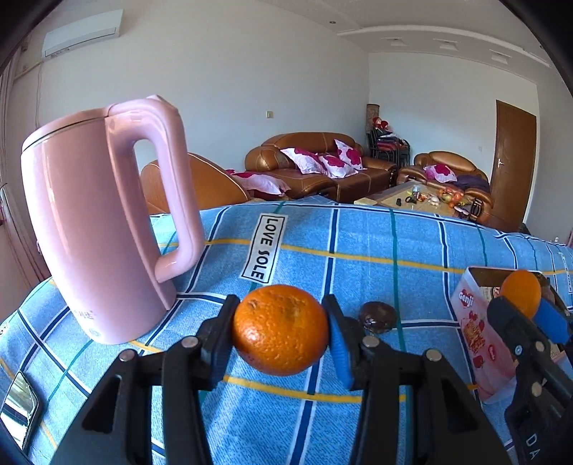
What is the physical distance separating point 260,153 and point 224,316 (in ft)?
7.629

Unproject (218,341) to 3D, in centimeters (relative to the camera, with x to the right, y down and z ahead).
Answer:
(-2.4, 3.8, 7.8)

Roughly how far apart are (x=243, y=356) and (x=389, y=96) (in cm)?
468.5

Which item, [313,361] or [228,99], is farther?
[228,99]

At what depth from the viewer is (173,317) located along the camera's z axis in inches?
7.92

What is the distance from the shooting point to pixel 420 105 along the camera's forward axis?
2759 millimetres

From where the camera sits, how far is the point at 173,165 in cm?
14.3

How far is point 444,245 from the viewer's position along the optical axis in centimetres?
22.9

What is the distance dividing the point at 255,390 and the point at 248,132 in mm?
2508

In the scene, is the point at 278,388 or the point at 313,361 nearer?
the point at 313,361

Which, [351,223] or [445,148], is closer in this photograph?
[351,223]

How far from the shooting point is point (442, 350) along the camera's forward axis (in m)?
0.145

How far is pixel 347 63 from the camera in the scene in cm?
270.2

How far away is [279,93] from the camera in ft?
7.329

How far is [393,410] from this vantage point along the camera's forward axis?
0.042 metres

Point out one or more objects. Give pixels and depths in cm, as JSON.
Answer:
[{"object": "glossy pink kettle", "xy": [96, 222], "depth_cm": 12.7}]

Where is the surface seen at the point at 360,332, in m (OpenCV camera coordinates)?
(0.034, 0.037, 0.083)

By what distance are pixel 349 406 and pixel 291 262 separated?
160 millimetres
